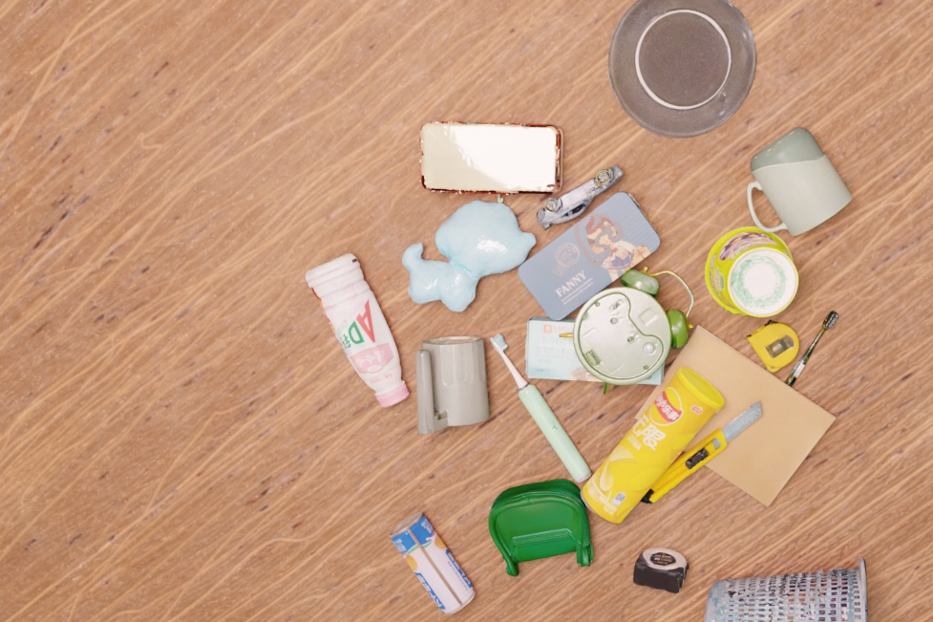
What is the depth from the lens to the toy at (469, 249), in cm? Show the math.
Edges: (411, 298), (514, 214)
Actual size across the view ≈ 16.6 cm
Size in the image = sqrt((514 - 411)^2 + (298 - 214)^2) = 133 px
Focal length ≈ 880 px
Depth = focal length * actual size / size in the image = 880 * 16.6 / 133 = 109.8 cm
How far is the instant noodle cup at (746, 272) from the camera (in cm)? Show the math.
Edges: (704, 274), (799, 274)
Actual size across the view ≈ 11.3 cm
Size in the image = 799 - 704 = 95 px
Depth = focal length * actual size / size in the image = 880 * 11.3 / 95 = 104.7 cm
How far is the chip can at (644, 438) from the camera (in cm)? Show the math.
Edges: (708, 381), (592, 512)
Actual size across the view ≈ 22.2 cm
Size in the image = sqrt((708 - 592)^2 + (512 - 381)^2) = 175 px
Depth = focal length * actual size / size in the image = 880 * 22.2 / 175 = 111.6 cm
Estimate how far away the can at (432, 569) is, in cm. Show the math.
Edges: (404, 520), (464, 607)
Actual size across the view ≈ 14.1 cm
Size in the image = sqrt((464 - 404)^2 + (607 - 520)^2) = 106 px
Depth = focal length * actual size / size in the image = 880 * 14.1 / 106 = 117.1 cm
